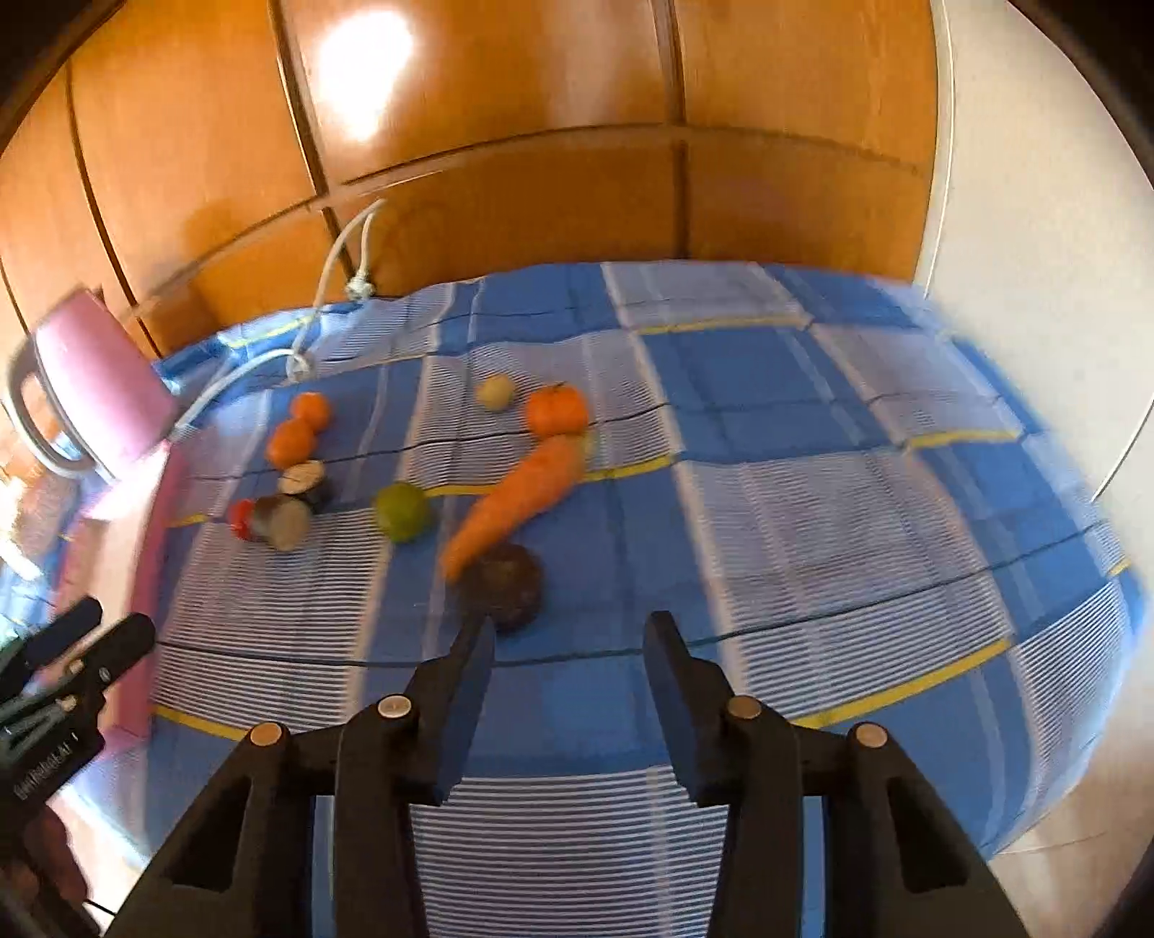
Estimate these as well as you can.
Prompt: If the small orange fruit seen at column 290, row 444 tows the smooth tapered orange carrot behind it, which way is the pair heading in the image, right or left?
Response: left

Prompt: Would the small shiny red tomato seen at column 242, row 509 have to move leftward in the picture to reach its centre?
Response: no

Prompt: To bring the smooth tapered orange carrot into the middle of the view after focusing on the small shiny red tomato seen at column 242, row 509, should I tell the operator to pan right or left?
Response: right

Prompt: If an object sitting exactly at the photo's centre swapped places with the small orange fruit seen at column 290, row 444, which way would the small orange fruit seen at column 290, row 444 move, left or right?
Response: right

